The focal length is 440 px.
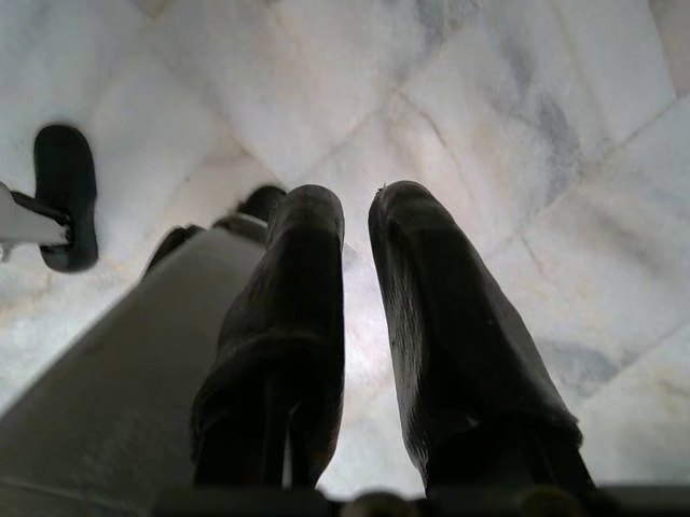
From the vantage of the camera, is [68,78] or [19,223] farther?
[68,78]

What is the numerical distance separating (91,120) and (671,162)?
0.820m

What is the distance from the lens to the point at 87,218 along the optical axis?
57.8 centimetres

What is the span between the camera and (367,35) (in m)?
0.583

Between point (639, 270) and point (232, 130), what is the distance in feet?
2.130

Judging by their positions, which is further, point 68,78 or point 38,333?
point 38,333

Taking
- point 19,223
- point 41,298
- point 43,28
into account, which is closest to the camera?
point 19,223

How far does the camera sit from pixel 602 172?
64.3 centimetres

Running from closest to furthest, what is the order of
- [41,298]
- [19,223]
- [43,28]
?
[19,223] → [43,28] → [41,298]

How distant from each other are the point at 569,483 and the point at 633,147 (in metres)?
0.718

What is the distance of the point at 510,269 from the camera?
66.4cm

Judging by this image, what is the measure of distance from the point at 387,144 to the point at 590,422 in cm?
57.6

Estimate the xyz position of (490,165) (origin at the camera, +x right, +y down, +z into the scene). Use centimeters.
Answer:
(20.7, -12.5, 62.3)

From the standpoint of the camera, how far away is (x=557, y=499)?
0.050m

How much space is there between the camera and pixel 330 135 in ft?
1.940

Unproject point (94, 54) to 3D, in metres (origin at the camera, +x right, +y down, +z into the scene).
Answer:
(-0.318, -0.253, 0.552)

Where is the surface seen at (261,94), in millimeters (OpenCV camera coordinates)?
(-110, -209, 573)

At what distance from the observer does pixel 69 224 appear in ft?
1.873

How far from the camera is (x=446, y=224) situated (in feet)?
0.252

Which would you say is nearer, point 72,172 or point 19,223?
point 19,223

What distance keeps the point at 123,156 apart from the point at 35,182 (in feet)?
0.377

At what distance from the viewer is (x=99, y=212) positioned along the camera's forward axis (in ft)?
1.937

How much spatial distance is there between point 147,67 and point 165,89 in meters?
0.035
